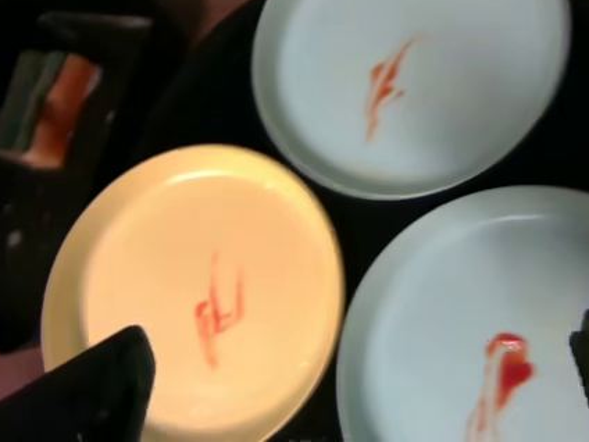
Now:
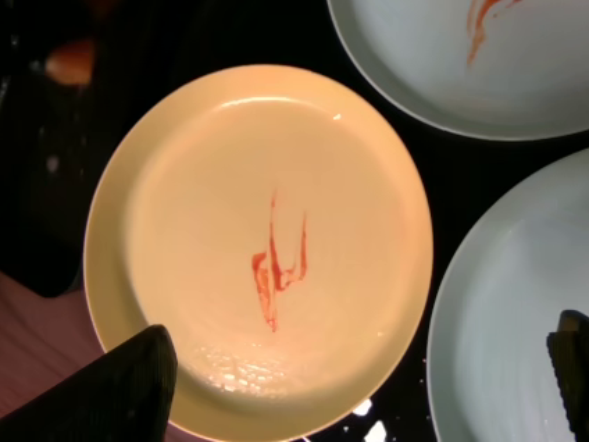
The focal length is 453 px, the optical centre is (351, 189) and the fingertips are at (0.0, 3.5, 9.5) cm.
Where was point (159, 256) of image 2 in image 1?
[111, 311]
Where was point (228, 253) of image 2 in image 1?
[174, 304]
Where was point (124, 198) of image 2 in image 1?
[81, 263]
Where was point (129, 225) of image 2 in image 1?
[86, 286]
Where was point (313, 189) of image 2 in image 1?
[248, 245]
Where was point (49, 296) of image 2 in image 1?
[4, 352]
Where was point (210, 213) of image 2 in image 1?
[159, 270]
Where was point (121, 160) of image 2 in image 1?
[80, 231]
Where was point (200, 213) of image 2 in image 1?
[150, 271]
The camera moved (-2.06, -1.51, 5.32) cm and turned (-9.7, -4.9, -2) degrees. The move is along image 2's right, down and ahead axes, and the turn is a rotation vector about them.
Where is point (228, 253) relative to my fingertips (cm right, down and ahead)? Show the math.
Match in image 1: (174, 304)
Lens distortion: small
With the camera's turn undone = (174, 304) rotated by (9.7, 4.9, 2) degrees = (219, 218)
Disparity in y = 218 − 253 = -35 px
Pixels from centre = 218 − 189 = 29 px
Depth = (focal length × move down − pixels from centre × move ahead) / disparity = (453 × (-1.51) − 29 × 5.32) / (-35) = (-684.03 − 154.28) / (-35) = -838.31 / (-35) = 24.0 cm
Right of the camera = (x − centre x) × depth / focal length = (228 − 351) × 24.0 / 453 = -6.5 cm
Down from the camera = (y − centre y) × depth / focal length = (253 − 189) × 24.0 / 453 = 3.4 cm
Offset = (right, down, depth) − fingertips = (-6.5, 3.4, 24.0) − (0.0, 3.5, 9.5) = (-6.5, -0.1, 14.5) cm
Between the fingers? no
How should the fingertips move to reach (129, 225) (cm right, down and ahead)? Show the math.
Match in image 1: (86, 286)
Lens distortion: small
With the camera's turn undone = (86, 286) rotated by (9.7, 4.9, 2) degrees = (138, 197)
Disparity in y = 197 − 225 = -28 px
Pixels from centre = 197 − 189 = 8 px
Depth = (focal length × move down − pixels from centre × move ahead) / disparity = (453 × (-1.51) − 8 × 5.32) / (-28) = (-684.03 − 42.56) / (-28) = -726.59 / (-28) = 25.9 cm
Right of the camera = (x − centre x) × depth / focal length = (129 − 351) × 25.9 / 453 = -12.7 cm
Down from the camera = (y − centre y) × depth / focal length = (225 − 189) × 25.9 / 453 = 2.1 cm
Offset = (right, down, depth) − fingertips = (-12.7, 2.1, 25.9) − (0.0, 3.5, 9.5) = (-12.7, -1.4, 16.4) cm
Between the fingers? no
